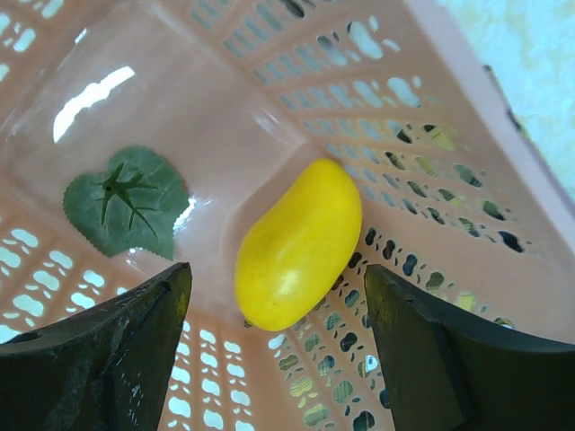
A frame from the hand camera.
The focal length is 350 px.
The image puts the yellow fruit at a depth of 22.1 cm.
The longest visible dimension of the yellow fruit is 11.4 cm.
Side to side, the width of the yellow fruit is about 6.6 cm.
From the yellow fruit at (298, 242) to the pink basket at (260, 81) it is 10.4 cm.
